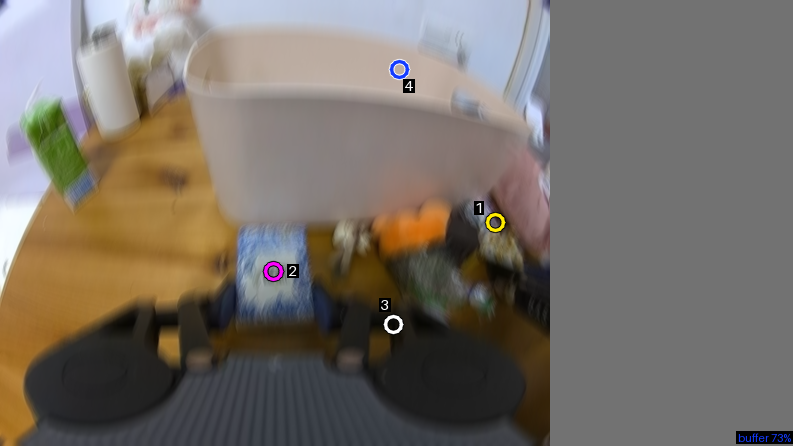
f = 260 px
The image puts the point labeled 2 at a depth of 0.15 m.
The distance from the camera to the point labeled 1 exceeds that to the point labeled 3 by 0.10 m.
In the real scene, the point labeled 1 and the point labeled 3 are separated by 0.20 m, point to point.
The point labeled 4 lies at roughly 0.27 m from the camera.
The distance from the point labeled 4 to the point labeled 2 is 0.31 m.
